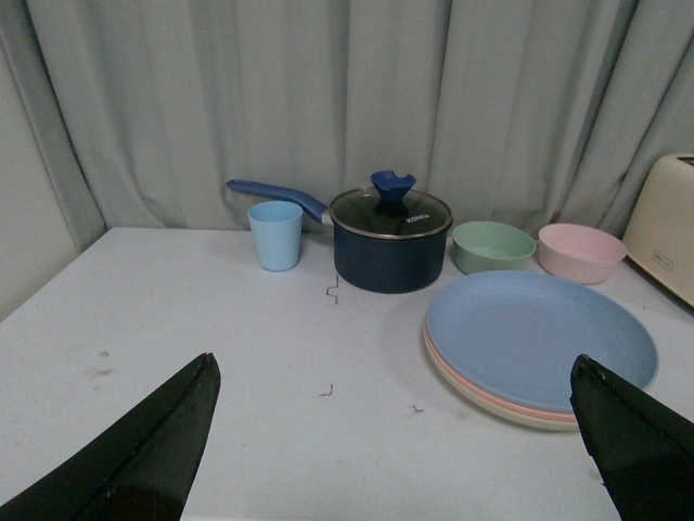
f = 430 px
Operator: Tell me how far into the scene the spot at 389,65 sits, measured from the camera. Answer in metres. Number only.
Robot: 0.561
Operator: how far between the spot at 662,423 and the spot at 78,332
Answer in metres. Number only.
Robot: 0.570
Operator: I'm trying to tell which is farther from the camera, the spot at 662,423 or the spot at 101,39.
Robot: spot at 101,39
Operator: Let me know the depth of the spot at 262,72. Answer in metres. Number only.
Robot: 0.566
Operator: Can you tell how far the spot at 78,332 is from the camera in metres? Number only.
Robot: 0.505
Operator: If I drew a straight line from the spot at 101,39 to the spot at 398,434, how long would it be in metres? Number only.
Robot: 0.597
Operator: Looking at this photo, what's the depth of the spot at 108,232 in metres? Number only.
Robot: 0.718
